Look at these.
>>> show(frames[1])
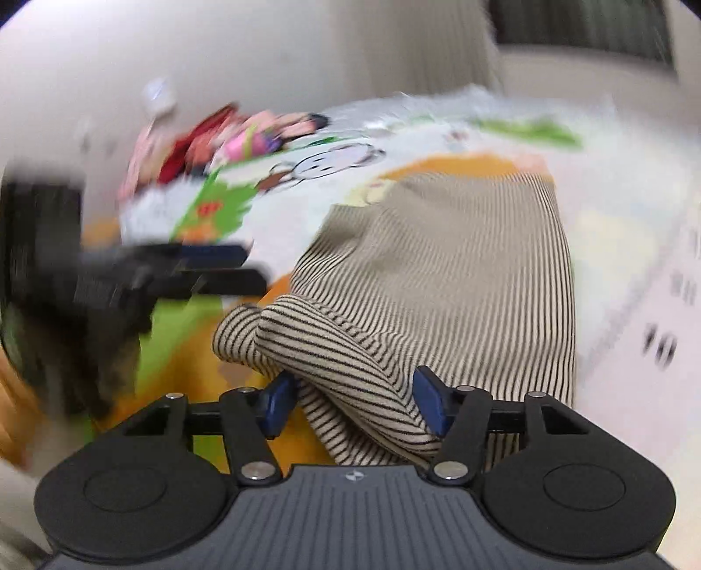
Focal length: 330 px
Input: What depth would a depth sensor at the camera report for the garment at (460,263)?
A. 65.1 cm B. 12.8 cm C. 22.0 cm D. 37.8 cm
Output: C. 22.0 cm
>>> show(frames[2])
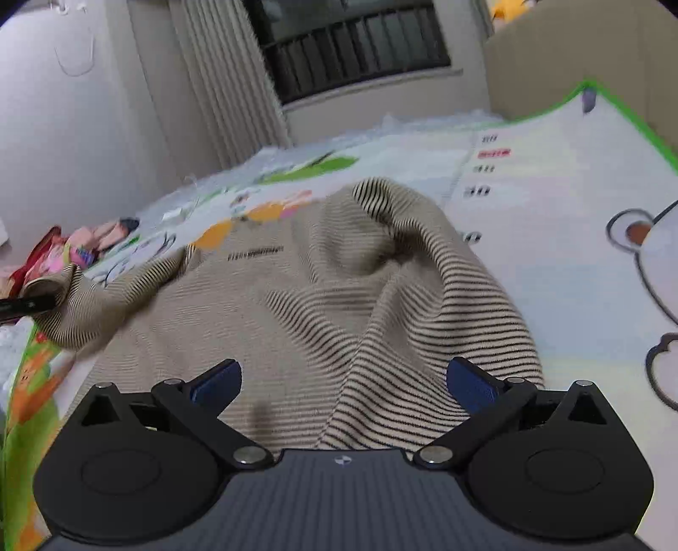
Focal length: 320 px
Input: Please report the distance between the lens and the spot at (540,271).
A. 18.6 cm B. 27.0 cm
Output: A. 18.6 cm
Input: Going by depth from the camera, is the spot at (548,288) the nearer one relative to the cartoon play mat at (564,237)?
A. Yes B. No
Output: A. Yes
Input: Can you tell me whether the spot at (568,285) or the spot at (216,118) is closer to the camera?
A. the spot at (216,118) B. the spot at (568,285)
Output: B. the spot at (568,285)
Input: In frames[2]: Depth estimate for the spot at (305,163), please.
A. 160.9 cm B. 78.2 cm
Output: B. 78.2 cm
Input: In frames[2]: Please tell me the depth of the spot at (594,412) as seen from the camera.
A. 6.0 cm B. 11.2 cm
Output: A. 6.0 cm
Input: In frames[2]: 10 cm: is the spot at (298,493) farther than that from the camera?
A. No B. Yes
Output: A. No
